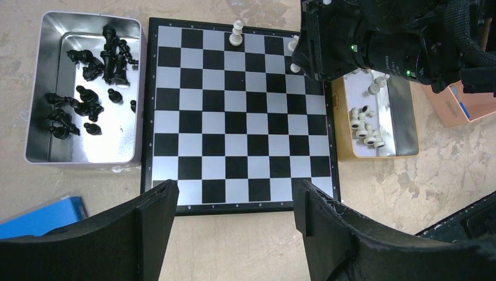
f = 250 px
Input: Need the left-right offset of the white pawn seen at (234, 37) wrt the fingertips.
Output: 1.7 centimeters left.
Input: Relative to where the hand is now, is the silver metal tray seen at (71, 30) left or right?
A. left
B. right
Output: A. left
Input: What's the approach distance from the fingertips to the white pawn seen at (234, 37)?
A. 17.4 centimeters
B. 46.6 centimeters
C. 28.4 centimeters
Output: C. 28.4 centimeters
